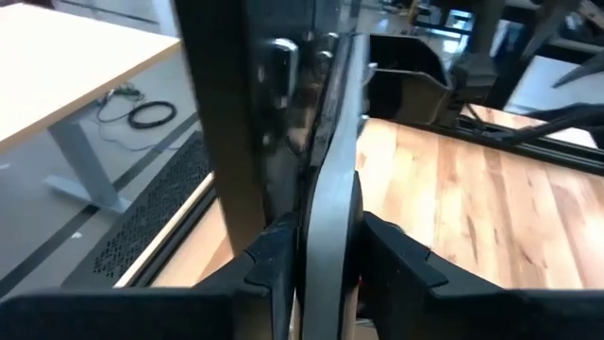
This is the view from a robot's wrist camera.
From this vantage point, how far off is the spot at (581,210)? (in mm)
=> 574 mm.
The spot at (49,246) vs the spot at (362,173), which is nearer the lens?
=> The spot at (362,173).
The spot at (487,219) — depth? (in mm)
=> 539 mm.
